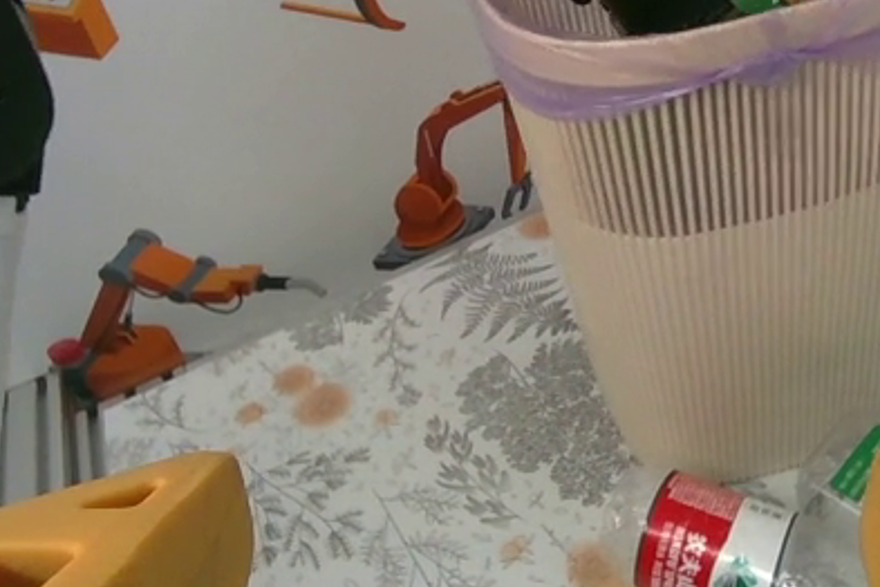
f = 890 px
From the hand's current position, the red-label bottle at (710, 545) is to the right.
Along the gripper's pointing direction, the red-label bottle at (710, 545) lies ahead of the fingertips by 0.23 meters.
